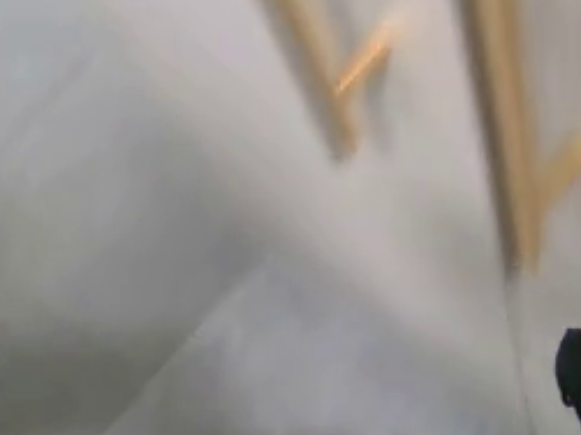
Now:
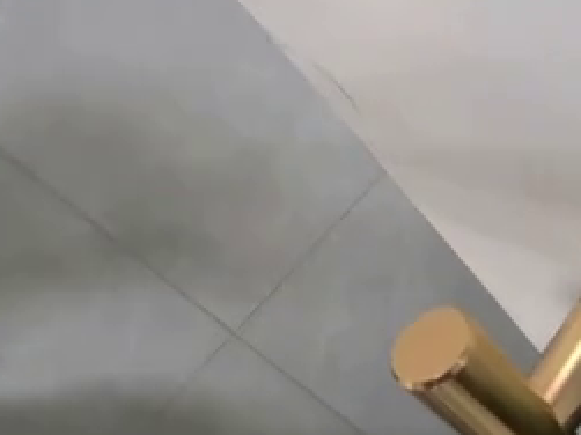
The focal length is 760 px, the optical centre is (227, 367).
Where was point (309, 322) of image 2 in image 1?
[11, 217]
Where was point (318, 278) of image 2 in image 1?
[19, 173]
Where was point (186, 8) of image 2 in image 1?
out of view
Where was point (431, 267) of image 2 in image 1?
[131, 164]
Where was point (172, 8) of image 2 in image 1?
out of view
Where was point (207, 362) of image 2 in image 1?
out of view
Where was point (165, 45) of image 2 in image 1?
out of view
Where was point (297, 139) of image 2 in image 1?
out of view
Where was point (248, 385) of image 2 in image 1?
out of view
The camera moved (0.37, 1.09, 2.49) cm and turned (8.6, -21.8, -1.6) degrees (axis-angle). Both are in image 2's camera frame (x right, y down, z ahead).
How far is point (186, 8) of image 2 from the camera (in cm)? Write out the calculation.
In image 1: out of view, so can't triangulate
Depth by eye ≈ 50.7 cm
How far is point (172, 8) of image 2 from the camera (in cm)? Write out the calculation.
In image 1: out of view, so can't triangulate
Depth by eye ≈ 50.5 cm
